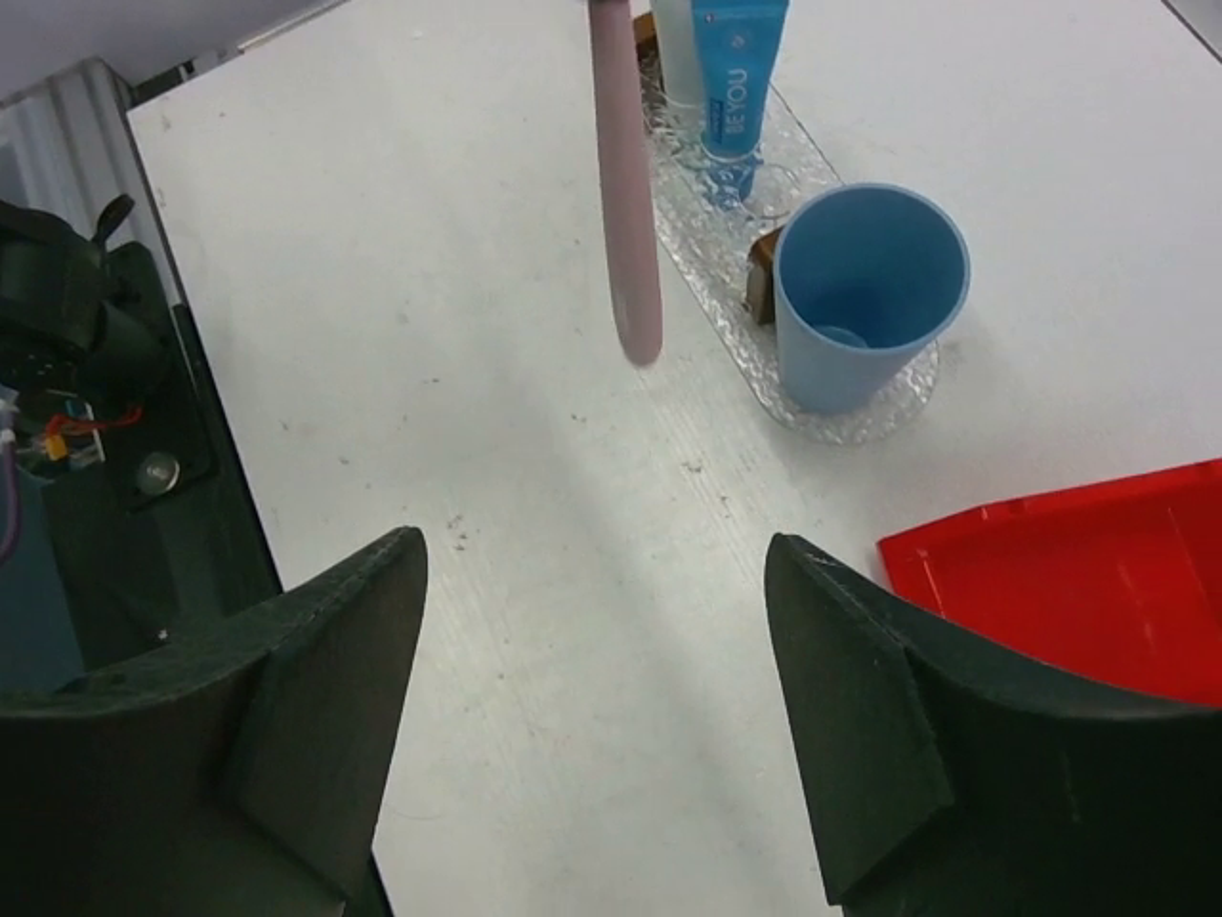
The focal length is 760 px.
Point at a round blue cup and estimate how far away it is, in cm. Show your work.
Location: (871, 266)
Opposite edges: (790, 222), (915, 355)
Size in pixels = √((915 − 790)² + (355 − 222)²) = 183 px
Real size ≈ 8.7 cm
Distance = focal length × real size / size in pixels = 760 × 8.7 / 183 = 36.1 cm
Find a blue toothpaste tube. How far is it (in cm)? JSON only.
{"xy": [736, 29], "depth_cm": 36.1}
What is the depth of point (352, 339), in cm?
51.6
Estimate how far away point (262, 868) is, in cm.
7.9
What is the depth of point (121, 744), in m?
0.055
